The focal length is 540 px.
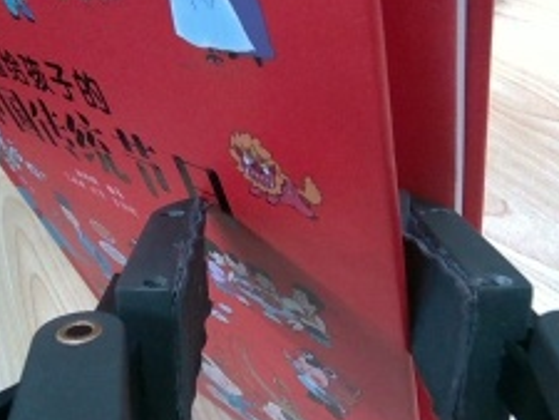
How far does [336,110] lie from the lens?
6.4 centimetres

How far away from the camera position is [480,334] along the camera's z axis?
0.069 meters

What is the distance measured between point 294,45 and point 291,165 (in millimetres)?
19

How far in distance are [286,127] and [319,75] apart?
11 millimetres

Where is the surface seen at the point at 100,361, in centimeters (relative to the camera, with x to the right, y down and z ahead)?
(-2.0, 1.7, 5.9)

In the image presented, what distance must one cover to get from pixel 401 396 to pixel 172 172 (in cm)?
6.0

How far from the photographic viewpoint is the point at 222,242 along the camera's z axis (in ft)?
0.373

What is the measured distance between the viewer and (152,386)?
6.9cm

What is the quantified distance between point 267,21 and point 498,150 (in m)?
0.251

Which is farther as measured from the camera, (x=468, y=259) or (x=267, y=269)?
(x=267, y=269)

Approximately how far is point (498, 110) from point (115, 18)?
265 mm

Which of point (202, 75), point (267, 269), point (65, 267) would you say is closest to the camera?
point (202, 75)

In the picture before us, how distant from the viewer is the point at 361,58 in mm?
57

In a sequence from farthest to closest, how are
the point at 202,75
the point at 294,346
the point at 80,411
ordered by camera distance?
the point at 294,346 → the point at 202,75 → the point at 80,411

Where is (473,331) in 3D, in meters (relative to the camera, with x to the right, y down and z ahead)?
(0.024, 0.015, 0.069)

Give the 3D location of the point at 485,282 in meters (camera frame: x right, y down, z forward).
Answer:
(0.025, 0.009, 0.068)

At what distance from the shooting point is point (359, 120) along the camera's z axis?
6.2 centimetres

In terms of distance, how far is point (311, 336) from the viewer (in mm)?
113

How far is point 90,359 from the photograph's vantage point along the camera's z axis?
59mm

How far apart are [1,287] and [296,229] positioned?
306mm

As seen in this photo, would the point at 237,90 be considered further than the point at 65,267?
No

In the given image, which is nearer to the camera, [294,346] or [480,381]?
[480,381]

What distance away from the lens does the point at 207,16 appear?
6.7 centimetres
